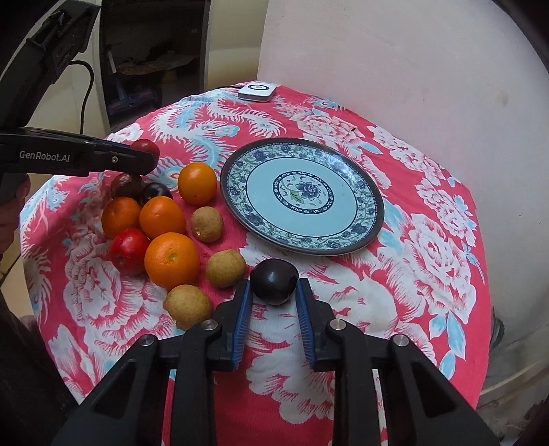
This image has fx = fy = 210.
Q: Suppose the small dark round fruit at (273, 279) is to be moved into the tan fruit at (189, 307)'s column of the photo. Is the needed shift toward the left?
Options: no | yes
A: yes
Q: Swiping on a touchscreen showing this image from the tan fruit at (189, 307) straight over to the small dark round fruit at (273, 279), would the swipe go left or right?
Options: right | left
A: right
